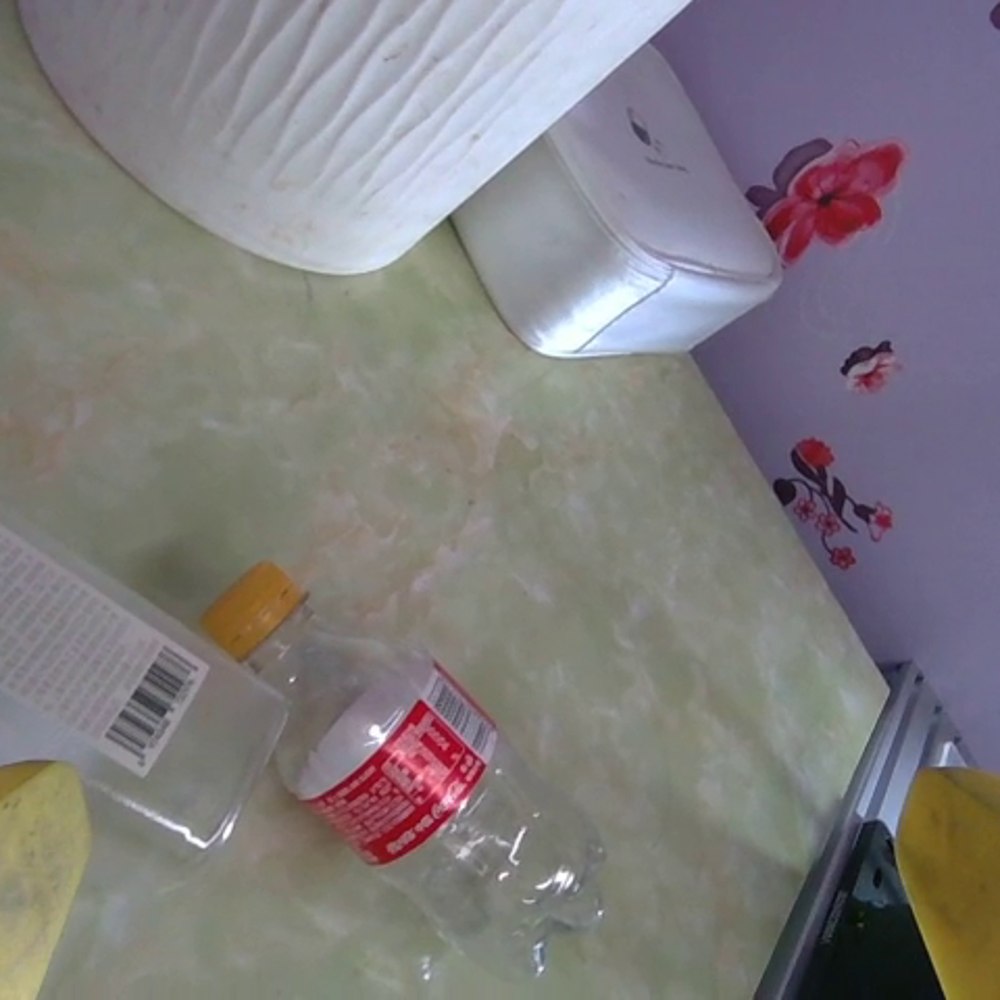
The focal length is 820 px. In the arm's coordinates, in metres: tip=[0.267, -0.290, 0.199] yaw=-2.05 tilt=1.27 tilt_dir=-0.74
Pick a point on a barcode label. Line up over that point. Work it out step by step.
Barcode label: at (446, 696)
Going straight down, the gripper lands at: (24, 948)
Error right in the image ≈ 0.084 m
Error up in the image ≈ 0.074 m
Image right, in the arm's axes = (cos(yaw), sin(yaw)) = (cos(-2.05), sin(-2.05)) = (-0.461, -0.887)
Image up, in the arm's axes = (-sin(yaw), cos(yaw)) = (0.887, -0.461)
Move = error right × image right + error up × image up = 0.084 × (-0.461, -0.887) + 0.074 × (0.887, -0.461) = (0.027, -0.109) m
Goal = tip + move = (0.267, -0.290) + (0.027, -0.109) = (0.294, -0.399) m
Distance to move = √(0.027² + (-0.109)²) = 0.112 m
Lined up already (within 0.02 m)? 0.112 ≥ 0.02, so no
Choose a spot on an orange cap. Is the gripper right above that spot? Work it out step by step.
Orange cap: at (265, 594)
Going straight down, the gripper lands at: (24, 948)
Error right in the image ≈ 0.025 m
Error up in the image ≈ 0.095 m
Image right, in the arm's axes = (cos(yaw), sin(yaw)) = (cos(-2.05), sin(-2.05)) = (-0.461, -0.887)
Image up, in the arm's axes = (-sin(yaw), cos(yaw)) = (0.887, -0.461)
Move = error right × image right + error up × image up = 0.025 × (-0.461, -0.887) + 0.095 × (0.887, -0.461) = (0.073, -0.066) m
Goal = tip + move = (0.267, -0.290) + (0.073, -0.066) = (0.340, -0.356) m
Distance to move = √(0.073² + (-0.066)²) = 0.098 m
Lined up (within 0.02 m)? 0.098 ≥ 0.02, so no
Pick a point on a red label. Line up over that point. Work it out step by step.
Red label: at (413, 782)
Going straight down, the gripper lands at: (24, 948)
Error right in the image ≈ 0.078 m
Error up in the image ≈ 0.047 m
Image right, in the arm's axes = (cos(yaw), sin(yaw)) = (cos(-2.05), sin(-2.05)) = (-0.461, -0.887)
Image up, in the arm's axes = (-sin(yaw), cos(yaw)) = (0.887, -0.461)
Move = error right × image right + error up × image up = 0.078 × (-0.461, -0.887) + 0.047 × (0.887, -0.461) = (0.006, -0.091) m
Goal = tip + move = (0.267, -0.290) + (0.006, -0.091) = (0.273, -0.381) m
Distance to move = √(0.006² + (-0.091)²) = 0.091 m
Lined up already (within 0.02 m)? 0.091 ≥ 0.02, so no
